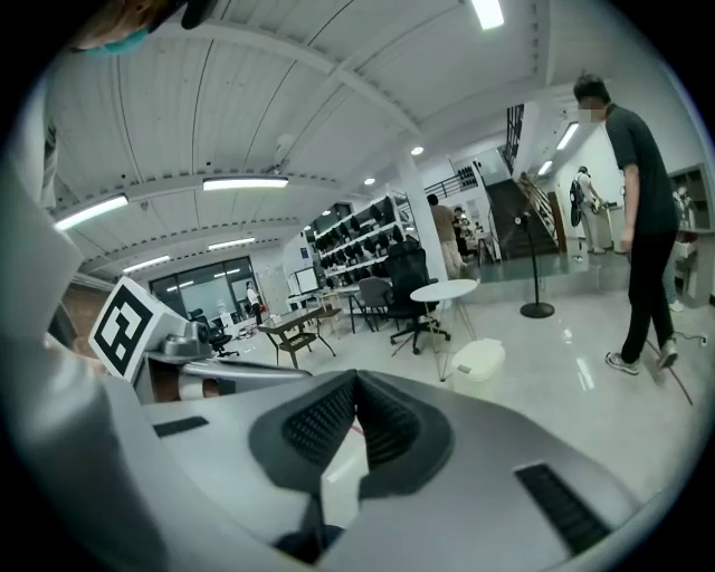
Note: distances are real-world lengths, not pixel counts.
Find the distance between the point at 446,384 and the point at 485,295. Around 1.692 m.
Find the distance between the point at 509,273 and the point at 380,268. Around 2.115 m.
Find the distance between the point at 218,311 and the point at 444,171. Around 10.671 m.
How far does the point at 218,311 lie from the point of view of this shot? Around 4.223 m.
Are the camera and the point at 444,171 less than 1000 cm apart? Yes.
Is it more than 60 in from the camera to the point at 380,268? Yes.
